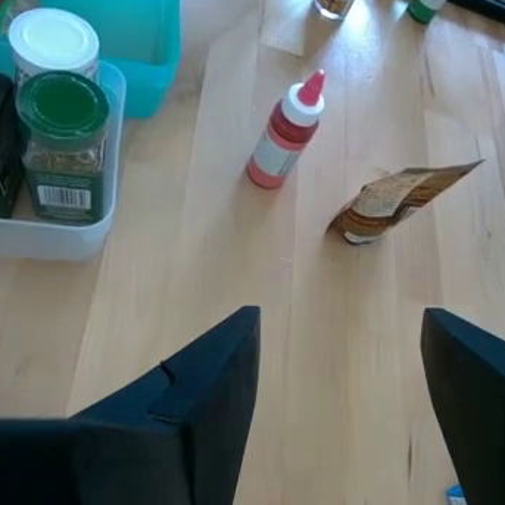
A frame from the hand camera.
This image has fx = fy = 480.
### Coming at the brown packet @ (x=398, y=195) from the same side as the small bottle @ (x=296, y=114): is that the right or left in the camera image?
Left

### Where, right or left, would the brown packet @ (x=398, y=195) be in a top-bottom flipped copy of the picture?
Right

